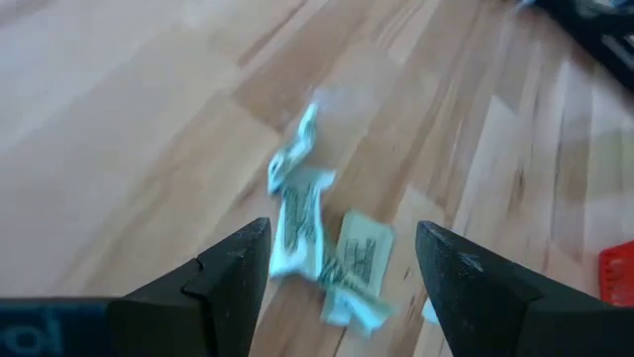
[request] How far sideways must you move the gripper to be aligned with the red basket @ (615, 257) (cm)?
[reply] right 23.5 cm
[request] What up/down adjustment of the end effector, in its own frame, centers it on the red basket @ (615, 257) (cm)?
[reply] down 9.4 cm
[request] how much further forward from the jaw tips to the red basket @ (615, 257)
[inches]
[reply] about 5.1 in
